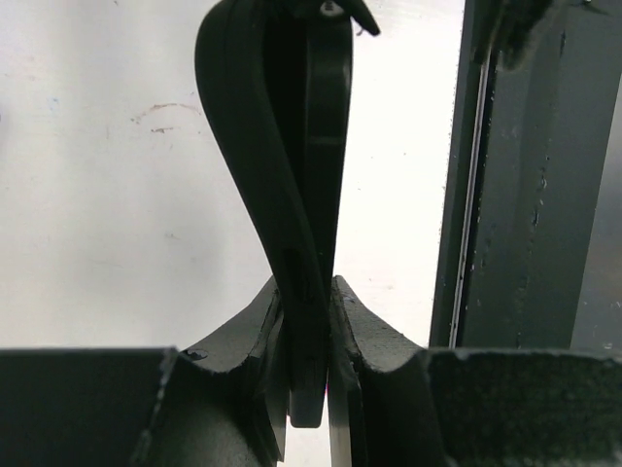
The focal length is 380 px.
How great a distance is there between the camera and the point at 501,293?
0.358 m

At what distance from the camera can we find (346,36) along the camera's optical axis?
0.072 meters

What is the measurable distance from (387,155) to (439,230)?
3.23 inches

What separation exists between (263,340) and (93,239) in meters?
0.252

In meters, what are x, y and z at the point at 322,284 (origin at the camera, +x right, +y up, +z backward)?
(0.003, -0.012, -0.100)

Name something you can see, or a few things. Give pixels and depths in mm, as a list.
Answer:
- black flexible phone case (263,146): 74 mm
- white desk (98,195): 280 mm

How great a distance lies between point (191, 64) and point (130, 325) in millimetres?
205

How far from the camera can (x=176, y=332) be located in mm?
306

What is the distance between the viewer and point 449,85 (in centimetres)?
31.5

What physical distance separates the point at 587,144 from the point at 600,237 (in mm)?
93

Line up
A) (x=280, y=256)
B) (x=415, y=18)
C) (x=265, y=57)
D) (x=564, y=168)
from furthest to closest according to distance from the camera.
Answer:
(x=564, y=168) > (x=415, y=18) > (x=280, y=256) > (x=265, y=57)

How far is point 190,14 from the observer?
0.892 feet

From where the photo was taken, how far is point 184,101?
281 mm

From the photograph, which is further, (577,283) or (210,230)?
(577,283)

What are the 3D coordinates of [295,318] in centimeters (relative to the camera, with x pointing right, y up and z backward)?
(-0.4, -2.2, -10.4)

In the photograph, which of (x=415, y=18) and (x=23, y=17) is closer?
(x=23, y=17)

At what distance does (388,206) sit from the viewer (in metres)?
0.323

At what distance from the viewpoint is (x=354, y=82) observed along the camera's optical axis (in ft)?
0.987
